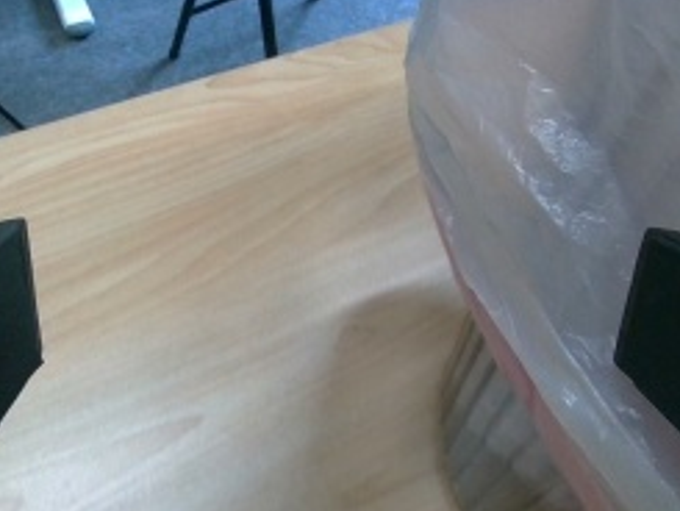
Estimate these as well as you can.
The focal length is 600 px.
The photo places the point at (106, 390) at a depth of 9.5 in.
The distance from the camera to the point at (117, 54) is 50.8 in.
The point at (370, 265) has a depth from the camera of 11.5 in.
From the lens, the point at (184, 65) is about 50.8 in away.
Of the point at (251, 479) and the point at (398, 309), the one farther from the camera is the point at (398, 309).
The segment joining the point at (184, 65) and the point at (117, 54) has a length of 6.2 in.
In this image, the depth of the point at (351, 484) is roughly 9.2 in.
